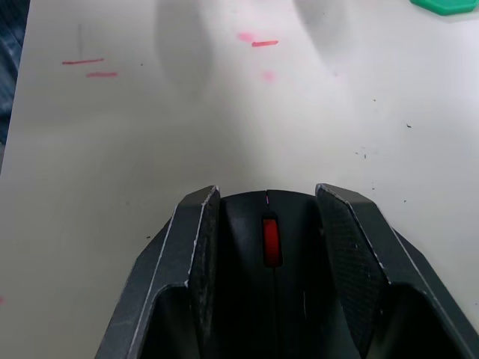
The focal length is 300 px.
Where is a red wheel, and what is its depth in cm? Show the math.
Position in the image: (271, 238)
Edge pixels: (271, 217), (273, 267)
Size in pixels = √((273 − 271)² + (267 − 217)²) = 50 px
True size ≈ 1.6 cm
Distance = focal length × true size ÷ size in pixels = 300 × 1.6 ÷ 50 = 9.6 cm
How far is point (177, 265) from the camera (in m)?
0.061
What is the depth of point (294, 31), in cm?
16.0
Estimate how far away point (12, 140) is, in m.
0.143
